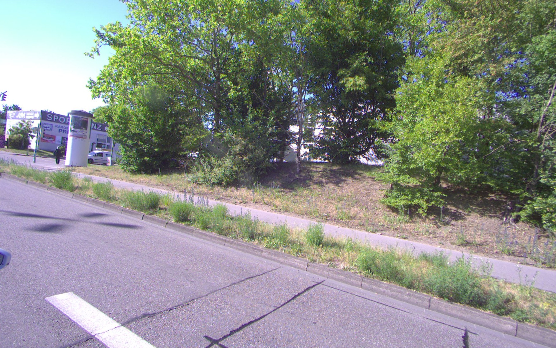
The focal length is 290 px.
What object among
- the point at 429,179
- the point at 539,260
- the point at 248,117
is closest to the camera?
the point at 539,260

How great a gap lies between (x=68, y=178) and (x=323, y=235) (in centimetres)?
1030

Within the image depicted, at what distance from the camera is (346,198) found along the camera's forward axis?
452 inches

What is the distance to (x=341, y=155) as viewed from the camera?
15.5 meters

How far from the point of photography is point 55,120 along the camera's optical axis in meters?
46.6

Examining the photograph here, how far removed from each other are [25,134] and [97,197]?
44.9 metres

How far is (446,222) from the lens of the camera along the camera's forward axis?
30.1ft

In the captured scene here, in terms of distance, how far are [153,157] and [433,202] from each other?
15.6m

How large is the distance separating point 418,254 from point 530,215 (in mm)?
4261

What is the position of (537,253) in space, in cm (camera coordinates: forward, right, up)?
(696, 628, -167)

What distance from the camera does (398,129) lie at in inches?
436

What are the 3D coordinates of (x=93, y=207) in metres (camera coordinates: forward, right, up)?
(8.88, -5.77, -0.76)

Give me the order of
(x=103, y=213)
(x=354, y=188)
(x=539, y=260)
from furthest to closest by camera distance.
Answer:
(x=354, y=188) → (x=103, y=213) → (x=539, y=260)

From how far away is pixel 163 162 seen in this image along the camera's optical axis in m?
18.5

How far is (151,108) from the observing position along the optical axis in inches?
654

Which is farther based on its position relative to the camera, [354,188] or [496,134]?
[354,188]

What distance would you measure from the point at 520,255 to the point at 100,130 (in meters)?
61.2

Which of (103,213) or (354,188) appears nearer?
(103,213)

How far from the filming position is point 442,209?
898 cm

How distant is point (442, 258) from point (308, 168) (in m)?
9.76

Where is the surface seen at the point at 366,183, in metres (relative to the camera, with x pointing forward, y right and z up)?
(12.53, 3.84, -0.08)

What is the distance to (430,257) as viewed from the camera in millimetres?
5847

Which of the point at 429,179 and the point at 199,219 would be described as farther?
the point at 429,179
